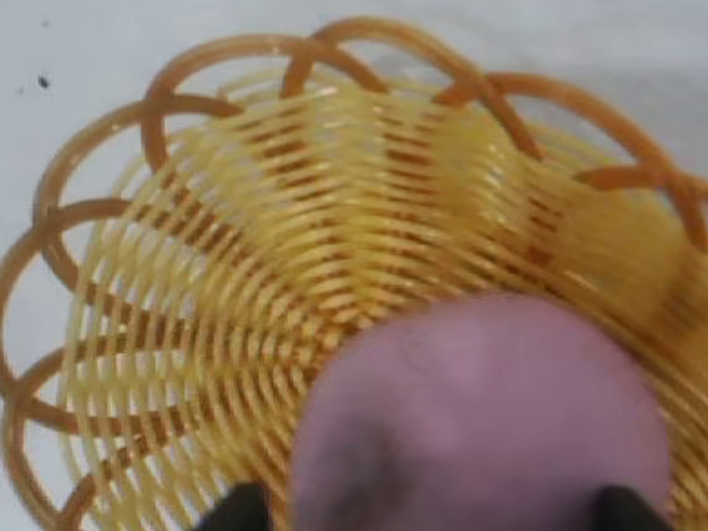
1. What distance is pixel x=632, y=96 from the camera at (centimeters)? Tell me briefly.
17.2 cm.
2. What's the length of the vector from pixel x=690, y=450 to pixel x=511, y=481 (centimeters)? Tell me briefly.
roughly 4.6 cm
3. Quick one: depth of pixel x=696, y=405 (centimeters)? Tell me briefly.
Approximately 15.0 cm.
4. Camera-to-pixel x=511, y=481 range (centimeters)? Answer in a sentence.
It's about 12.3 cm away.
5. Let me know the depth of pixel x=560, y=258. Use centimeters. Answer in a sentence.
That's 15.4 cm.
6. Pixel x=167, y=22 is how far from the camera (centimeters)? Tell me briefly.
20.6 cm.
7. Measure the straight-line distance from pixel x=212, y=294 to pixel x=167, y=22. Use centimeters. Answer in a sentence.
I get 6.5 cm.
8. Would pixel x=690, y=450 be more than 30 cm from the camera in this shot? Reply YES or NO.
NO
